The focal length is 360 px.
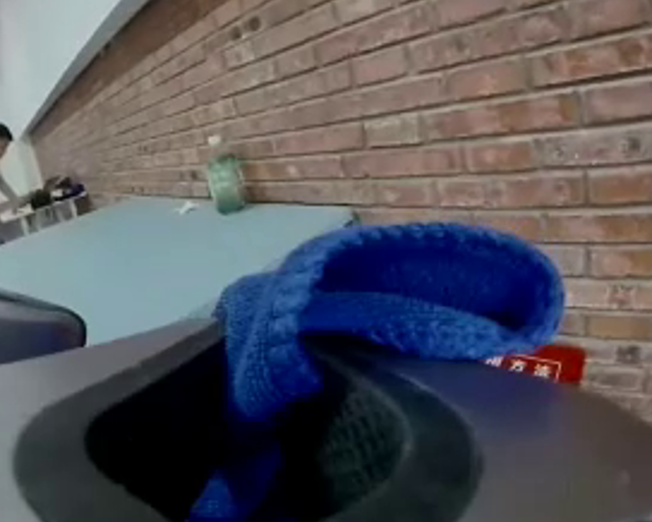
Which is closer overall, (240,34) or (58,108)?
(240,34)

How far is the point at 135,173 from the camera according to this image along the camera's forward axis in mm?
1422

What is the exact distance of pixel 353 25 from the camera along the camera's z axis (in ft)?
1.84

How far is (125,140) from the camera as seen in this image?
136.0 centimetres

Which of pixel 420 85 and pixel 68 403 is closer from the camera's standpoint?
pixel 68 403

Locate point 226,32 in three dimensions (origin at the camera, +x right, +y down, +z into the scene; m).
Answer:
(-0.233, -0.548, 0.737)

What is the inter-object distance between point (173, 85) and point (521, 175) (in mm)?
979

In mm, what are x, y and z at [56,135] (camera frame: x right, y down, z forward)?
(-2060, -848, 2190)

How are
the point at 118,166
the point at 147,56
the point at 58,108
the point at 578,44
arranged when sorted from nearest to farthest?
the point at 578,44 < the point at 147,56 < the point at 118,166 < the point at 58,108

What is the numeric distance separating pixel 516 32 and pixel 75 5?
1438 millimetres

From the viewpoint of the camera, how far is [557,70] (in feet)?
1.42

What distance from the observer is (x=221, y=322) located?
0.11 meters

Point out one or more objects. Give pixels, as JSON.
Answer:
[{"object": "blue cloth", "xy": [403, 295]}]

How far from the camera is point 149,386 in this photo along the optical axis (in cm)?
7.4

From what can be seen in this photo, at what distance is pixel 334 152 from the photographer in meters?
0.73

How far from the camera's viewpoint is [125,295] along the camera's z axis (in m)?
0.60

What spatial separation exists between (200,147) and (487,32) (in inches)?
33.48

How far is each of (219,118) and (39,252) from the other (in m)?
0.73
